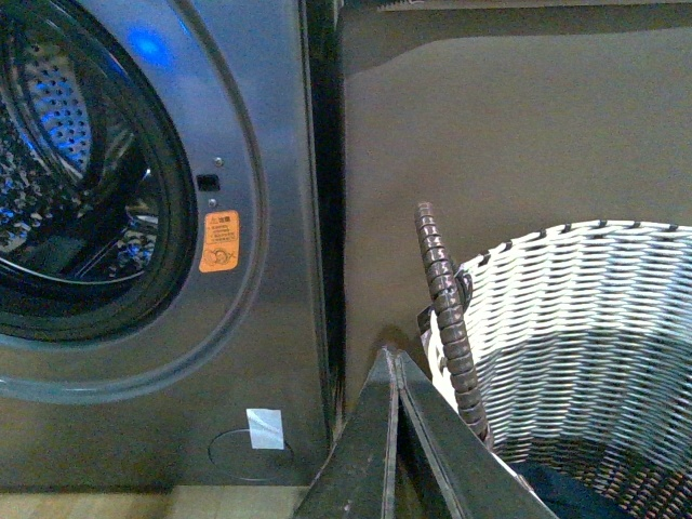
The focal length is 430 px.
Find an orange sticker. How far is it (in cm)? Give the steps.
Location: (222, 226)
Opposite edges: (205, 240), (238, 242)
Span in pixels = sqrt((238 - 205)**2 + (242 - 240)**2) = 33 px
True span ~ 3.1 cm
Distance from the camera = focal length * true span / span in pixels = 430 * 3.1 / 33 = 40.4 cm
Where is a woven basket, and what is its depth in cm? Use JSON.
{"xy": [577, 318], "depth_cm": 42.9}
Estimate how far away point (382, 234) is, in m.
0.406
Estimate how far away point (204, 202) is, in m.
0.377
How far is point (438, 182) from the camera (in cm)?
37.7
